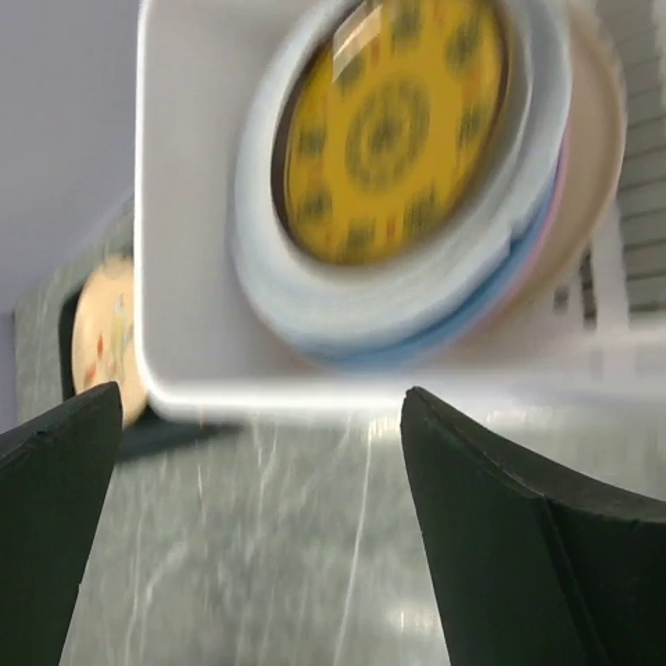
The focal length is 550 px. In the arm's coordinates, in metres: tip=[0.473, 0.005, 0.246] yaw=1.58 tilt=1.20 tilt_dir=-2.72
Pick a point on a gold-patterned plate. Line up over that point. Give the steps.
Gold-patterned plate: pixel (387, 121)
Going straight down, the gripper lands at: (567, 403)
Error right in the picture ≈ -0.035 m
Error up in the picture ≈ 0.140 m
Picture right, in the arm's axes = (cos(yaw), sin(yaw)) = (cos(1.58), sin(1.58)) = (-0.009, 1.000)
Picture up, in the arm's axes = (-sin(yaw), cos(yaw)) = (-1.000, -0.009)
Move = error right × picture right + error up × picture up = -0.035 × (-0.009, 1.000) + 0.140 × (-1.000, -0.009) = (-0.140, -0.036) m
New position = tip + move = (0.473, 0.005) + (-0.140, -0.036) = (0.333, -0.031) m
Length of the move = √((-0.140)² + (-0.036)²) = 0.145 m
Lined up before moving (within 0.02 m)? 0.145 ≥ 0.02, so no
